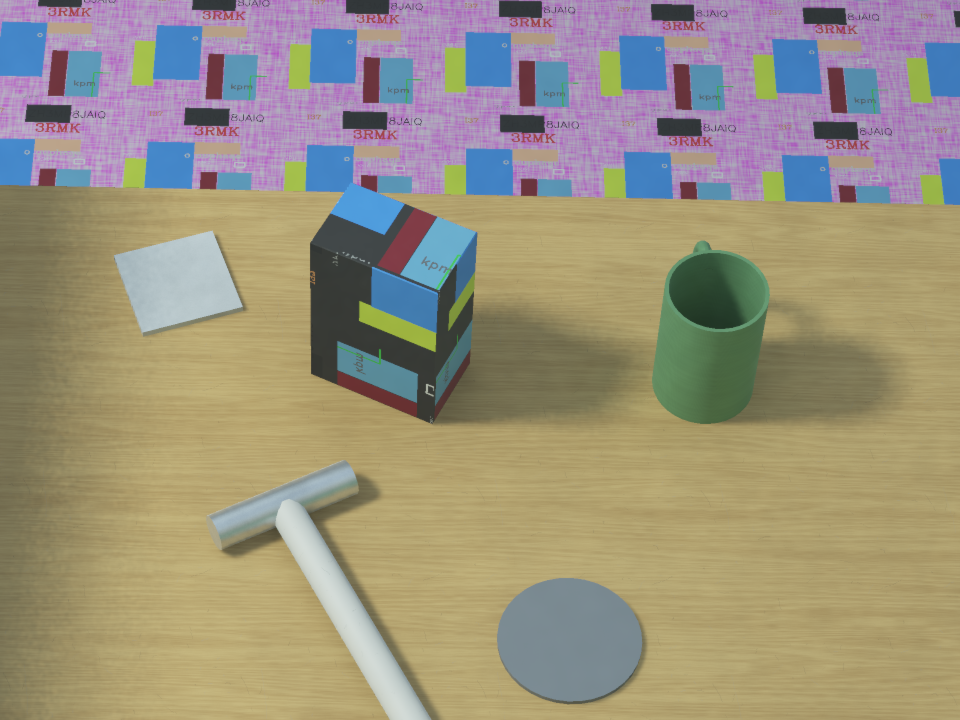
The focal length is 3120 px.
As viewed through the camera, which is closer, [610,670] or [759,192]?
[610,670]

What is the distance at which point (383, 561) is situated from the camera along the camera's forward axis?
2.254 m

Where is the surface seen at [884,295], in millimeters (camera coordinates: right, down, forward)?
(313, -50, 2420)

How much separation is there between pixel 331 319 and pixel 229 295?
0.436 ft

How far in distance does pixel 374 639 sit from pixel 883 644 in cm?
36.4

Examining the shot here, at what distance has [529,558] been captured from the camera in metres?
2.260

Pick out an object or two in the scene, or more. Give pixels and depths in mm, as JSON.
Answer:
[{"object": "hammer", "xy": [323, 572], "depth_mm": 2216}, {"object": "box", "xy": [391, 302], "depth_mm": 2237}]

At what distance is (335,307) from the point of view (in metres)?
2.273

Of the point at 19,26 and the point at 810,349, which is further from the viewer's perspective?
the point at 19,26

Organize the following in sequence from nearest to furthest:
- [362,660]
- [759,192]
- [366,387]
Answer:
[362,660], [366,387], [759,192]

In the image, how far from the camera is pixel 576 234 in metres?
2.446

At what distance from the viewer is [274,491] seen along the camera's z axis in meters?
2.257

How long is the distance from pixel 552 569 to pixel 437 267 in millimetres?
235

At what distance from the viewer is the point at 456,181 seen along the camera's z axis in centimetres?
347.8

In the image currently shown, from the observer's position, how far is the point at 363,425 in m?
2.327

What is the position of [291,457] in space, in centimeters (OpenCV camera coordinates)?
(-13.9, 7.2, 230.6)

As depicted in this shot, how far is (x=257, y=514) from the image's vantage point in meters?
2.245

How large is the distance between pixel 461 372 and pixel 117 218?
30.7 centimetres
